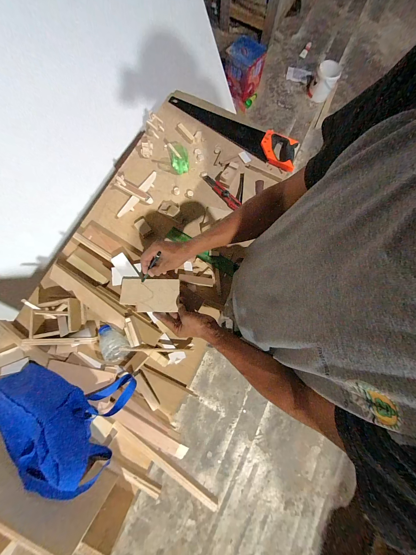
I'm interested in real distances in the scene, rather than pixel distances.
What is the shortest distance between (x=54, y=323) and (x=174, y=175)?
0.593 meters

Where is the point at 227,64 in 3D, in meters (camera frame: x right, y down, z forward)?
(0.149, -1.623, 1.579)

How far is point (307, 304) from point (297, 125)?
84.89 inches

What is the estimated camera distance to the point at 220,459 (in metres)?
1.231

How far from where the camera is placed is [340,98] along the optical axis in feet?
5.956

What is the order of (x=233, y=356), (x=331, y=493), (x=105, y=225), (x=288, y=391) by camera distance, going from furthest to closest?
(x=331, y=493) → (x=105, y=225) → (x=233, y=356) → (x=288, y=391)

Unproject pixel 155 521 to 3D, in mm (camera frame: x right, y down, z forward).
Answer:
(-290, 1335, 1136)

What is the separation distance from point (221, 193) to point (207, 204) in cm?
5.9

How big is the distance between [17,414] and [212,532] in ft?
4.507

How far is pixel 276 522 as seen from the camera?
1.186 metres

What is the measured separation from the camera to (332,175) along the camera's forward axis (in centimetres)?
24.1

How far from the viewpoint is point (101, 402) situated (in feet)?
1.730

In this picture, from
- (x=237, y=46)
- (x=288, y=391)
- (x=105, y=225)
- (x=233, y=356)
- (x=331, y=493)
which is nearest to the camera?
(x=288, y=391)

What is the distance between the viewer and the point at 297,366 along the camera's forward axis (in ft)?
0.955

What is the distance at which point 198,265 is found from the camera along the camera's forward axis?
0.641 meters

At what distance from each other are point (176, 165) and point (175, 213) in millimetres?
191

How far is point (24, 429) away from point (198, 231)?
0.630 metres

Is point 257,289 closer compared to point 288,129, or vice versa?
point 257,289

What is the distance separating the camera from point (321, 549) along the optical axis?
3.898 feet

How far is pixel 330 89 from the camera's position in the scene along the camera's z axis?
173.8cm

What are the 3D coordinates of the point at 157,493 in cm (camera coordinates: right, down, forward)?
(-12.4, 52.5, 50.5)

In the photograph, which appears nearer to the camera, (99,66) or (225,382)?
(99,66)

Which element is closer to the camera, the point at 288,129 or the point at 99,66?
the point at 99,66
